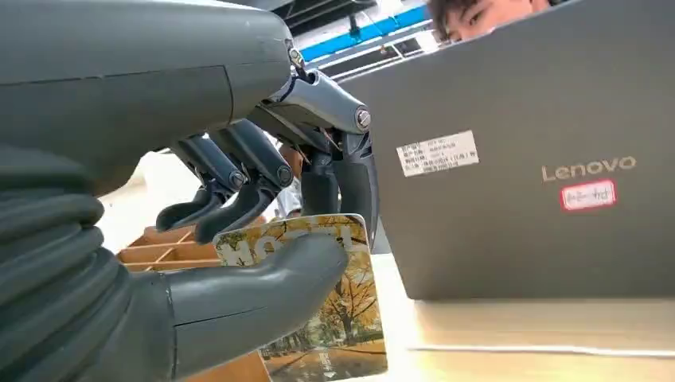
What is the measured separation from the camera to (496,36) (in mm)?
244

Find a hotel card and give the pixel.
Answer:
(338, 317)
